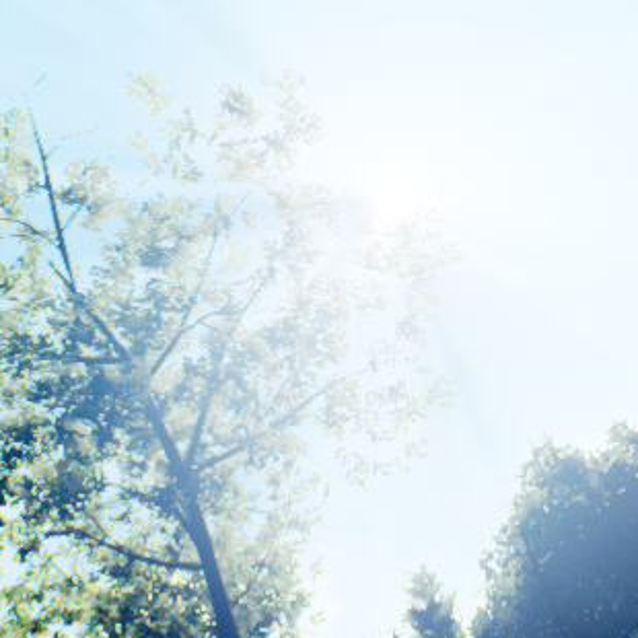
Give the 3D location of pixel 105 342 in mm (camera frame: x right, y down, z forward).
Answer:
(-5733, 586, 20337)

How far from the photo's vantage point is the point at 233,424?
25.2 metres

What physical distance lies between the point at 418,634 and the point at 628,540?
2442cm

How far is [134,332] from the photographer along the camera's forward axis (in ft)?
59.7

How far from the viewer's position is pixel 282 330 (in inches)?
761

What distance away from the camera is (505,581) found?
7138cm

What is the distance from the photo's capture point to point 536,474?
77.9 metres

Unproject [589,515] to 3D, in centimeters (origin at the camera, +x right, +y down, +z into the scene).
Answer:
(3127, 2251, 7277)

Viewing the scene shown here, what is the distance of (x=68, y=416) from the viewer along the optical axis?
2253cm

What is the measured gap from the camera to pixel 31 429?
22173 millimetres

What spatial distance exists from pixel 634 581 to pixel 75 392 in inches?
2631

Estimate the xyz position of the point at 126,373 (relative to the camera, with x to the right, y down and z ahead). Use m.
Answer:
(-4.60, 1.31, 18.11)

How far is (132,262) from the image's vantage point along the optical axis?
65.7ft

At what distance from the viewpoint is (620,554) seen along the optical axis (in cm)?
6218
